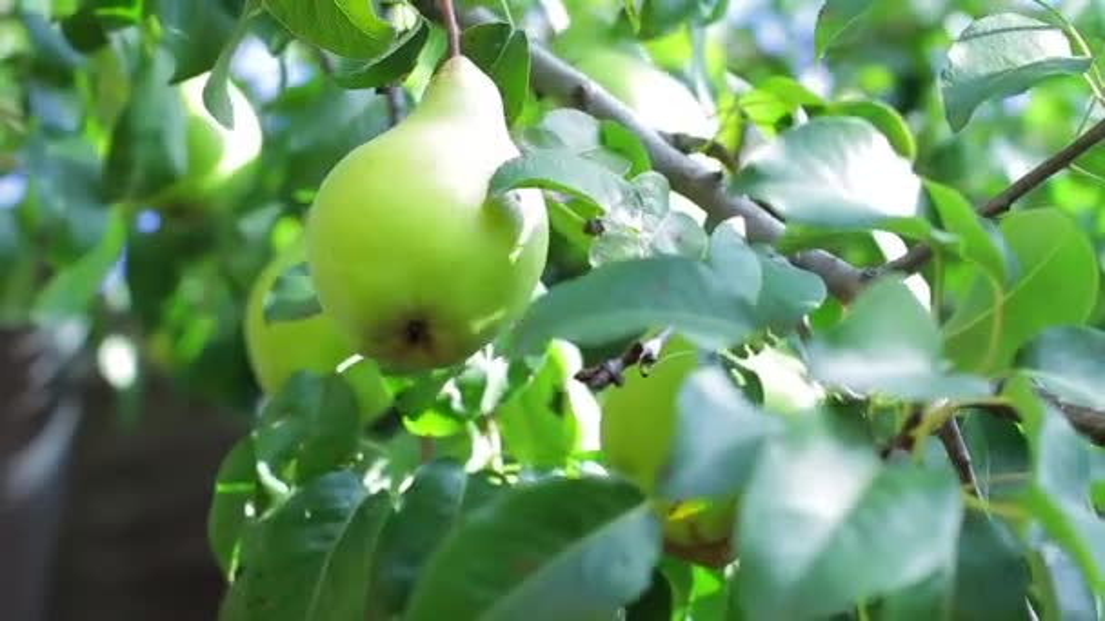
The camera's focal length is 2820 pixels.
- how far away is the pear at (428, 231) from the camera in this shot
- about 782 mm
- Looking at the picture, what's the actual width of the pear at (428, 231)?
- about 67 mm
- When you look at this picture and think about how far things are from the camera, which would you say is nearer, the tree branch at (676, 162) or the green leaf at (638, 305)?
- the green leaf
